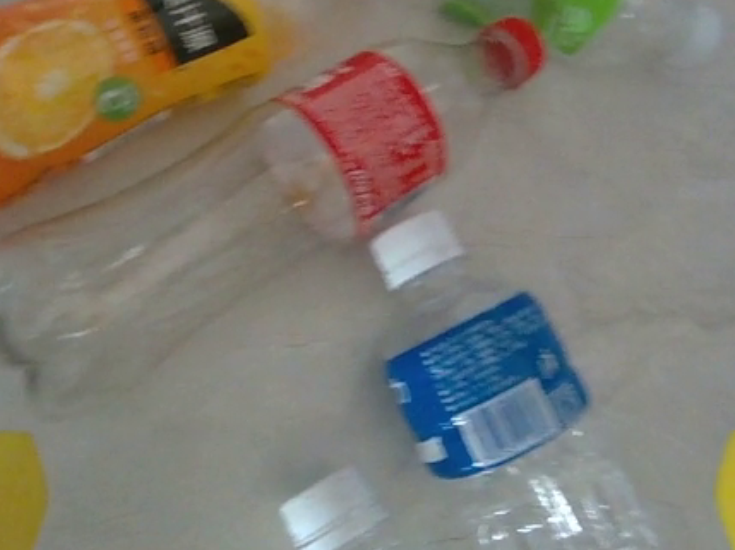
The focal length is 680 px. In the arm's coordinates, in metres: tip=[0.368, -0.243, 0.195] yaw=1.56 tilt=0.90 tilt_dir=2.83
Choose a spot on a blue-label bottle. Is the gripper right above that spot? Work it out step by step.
Blue-label bottle: pixel (487, 382)
Spot straight below the gripper: (215, 483)
Gap right in the image ~ 0.077 m
Gap up in the image ~ 0.029 m
Image right, in the arm's axes = (cos(yaw), sin(yaw)) = (cos(1.56), sin(1.56)) = (0.011, 1.000)
Image up, in the arm's axes = (-sin(yaw), cos(yaw)) = (-1.000, 0.011)
Move = gap right * image right + gap up * image up = 0.077 * (0.011, 1.000) + 0.029 * (-1.000, 0.011) = (-0.028, 0.077) m
New position = tip + move = (0.368, -0.243) + (-0.028, 0.077) = (0.340, -0.166) m
Length of the move = sqrt((-0.028)**2 + 0.077**2) = 0.082 m
Lined up (within 0.02 m)? 0.082 >= 0.02, so no
